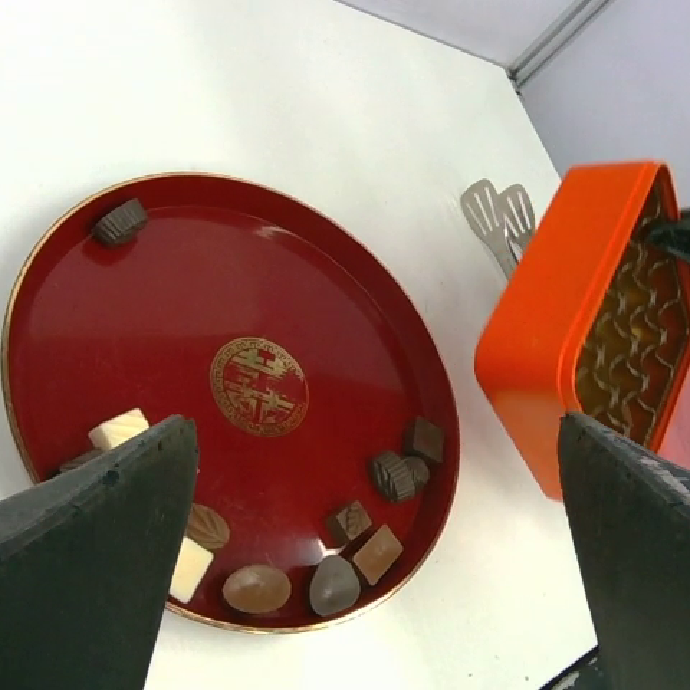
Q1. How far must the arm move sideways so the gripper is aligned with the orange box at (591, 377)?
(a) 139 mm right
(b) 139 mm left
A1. a

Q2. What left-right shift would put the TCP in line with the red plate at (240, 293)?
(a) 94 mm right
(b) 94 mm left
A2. b

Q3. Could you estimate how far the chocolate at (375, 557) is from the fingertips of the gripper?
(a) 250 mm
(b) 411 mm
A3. a

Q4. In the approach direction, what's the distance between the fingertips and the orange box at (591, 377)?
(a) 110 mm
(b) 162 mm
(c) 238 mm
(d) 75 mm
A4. b

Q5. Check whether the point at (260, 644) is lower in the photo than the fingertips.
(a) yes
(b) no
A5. a

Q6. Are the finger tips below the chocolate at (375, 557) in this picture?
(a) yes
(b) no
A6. b

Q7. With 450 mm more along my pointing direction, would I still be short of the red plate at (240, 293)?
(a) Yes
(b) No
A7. b

